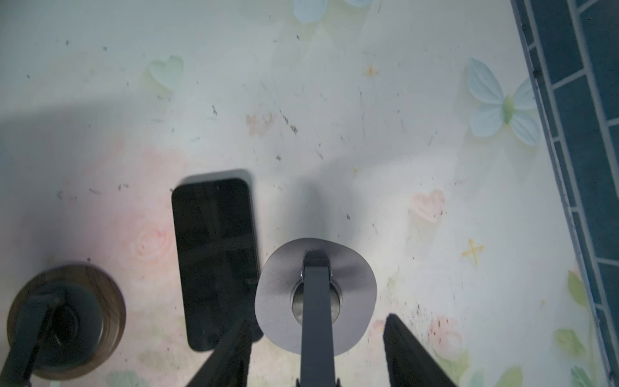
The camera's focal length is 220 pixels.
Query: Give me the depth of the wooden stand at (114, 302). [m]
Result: Maybe 0.201 meters.
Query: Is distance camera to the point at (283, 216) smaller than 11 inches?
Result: Yes
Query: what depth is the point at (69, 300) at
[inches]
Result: About 7.6 inches from the camera.
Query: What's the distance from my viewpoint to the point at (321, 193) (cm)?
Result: 22.7 centimeters from the camera.
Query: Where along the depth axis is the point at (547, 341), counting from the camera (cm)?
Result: Close to 23.9 centimeters.
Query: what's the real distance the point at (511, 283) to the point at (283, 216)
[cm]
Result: About 26.0 centimeters apart.
